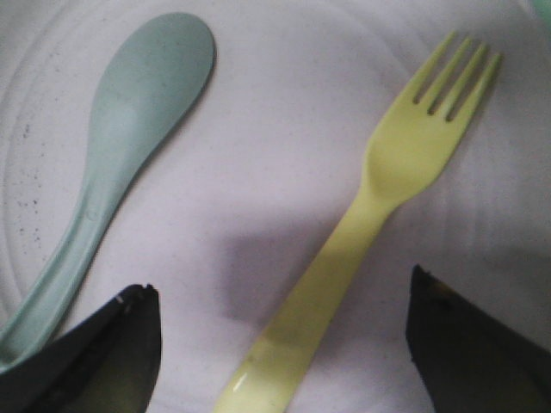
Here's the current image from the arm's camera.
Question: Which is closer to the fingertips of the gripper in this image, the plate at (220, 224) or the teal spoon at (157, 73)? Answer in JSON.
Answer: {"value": "plate"}

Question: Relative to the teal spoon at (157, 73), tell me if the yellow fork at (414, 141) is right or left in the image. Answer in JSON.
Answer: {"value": "right"}

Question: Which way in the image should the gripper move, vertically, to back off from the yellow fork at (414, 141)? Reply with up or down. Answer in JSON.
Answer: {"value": "down"}

